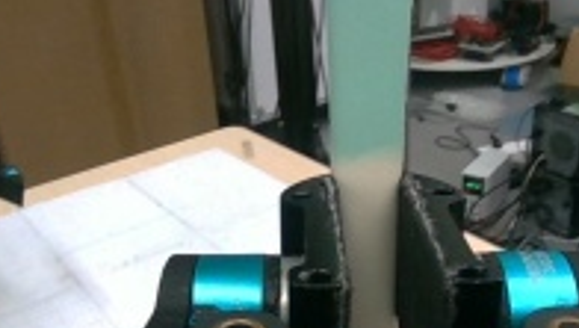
(1) Quick check: how far is the surface at (x=539, y=166) from the surface at (x=51, y=63)?
a) 0.90m
b) 1.46m
c) 2.36m
d) 0.56m
Solution: b
(2) How far away from the viewer does the surface at (x=51, y=63) sit?
a) 1.97m
b) 3.57m
Solution: a
(3) Depth reading at the surface at (x=119, y=116)?
a) 2.13m
b) 1.20m
c) 0.67m
d) 0.38m
Solution: a
(4) The surface at (x=149, y=1) is how far from the camera?
a) 2.11m
b) 1.19m
Solution: a
(5) Camera distance of the surface at (x=4, y=22)?
a) 0.91m
b) 3.84m
c) 1.87m
Solution: c
(6) So how far away from us is the surface at (x=539, y=166) in this picture?
a) 3.53m
b) 5.00m
c) 2.50m
d) 1.76m
Solution: d
(7) Depth estimate for the surface at (x=521, y=140), please.
a) 0.55m
b) 1.14m
c) 2.39m
Solution: c
